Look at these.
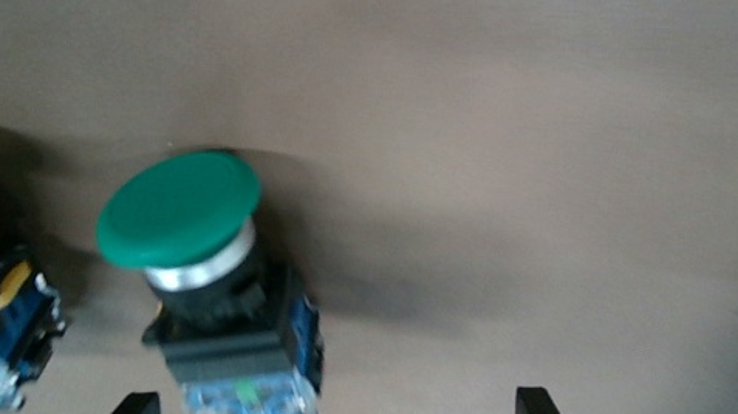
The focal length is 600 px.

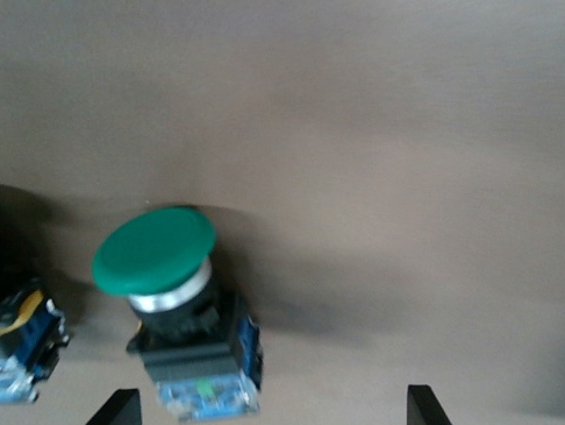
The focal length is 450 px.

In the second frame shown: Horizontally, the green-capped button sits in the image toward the left.
